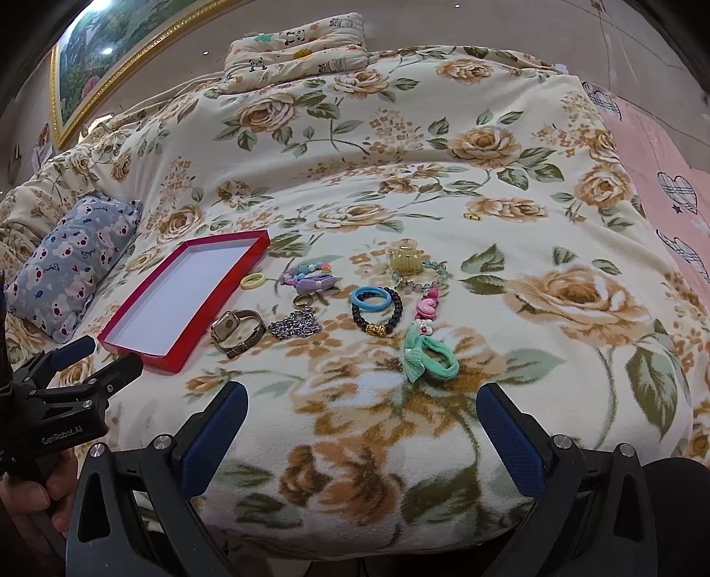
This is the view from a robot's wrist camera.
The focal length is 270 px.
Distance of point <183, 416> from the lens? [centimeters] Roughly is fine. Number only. 19
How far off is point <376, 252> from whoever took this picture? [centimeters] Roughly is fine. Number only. 37
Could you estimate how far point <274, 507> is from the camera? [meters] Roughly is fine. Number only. 0.14
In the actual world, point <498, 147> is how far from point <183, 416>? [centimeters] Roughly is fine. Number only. 78
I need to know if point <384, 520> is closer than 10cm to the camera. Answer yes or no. No.
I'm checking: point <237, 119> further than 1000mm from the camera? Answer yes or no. No.
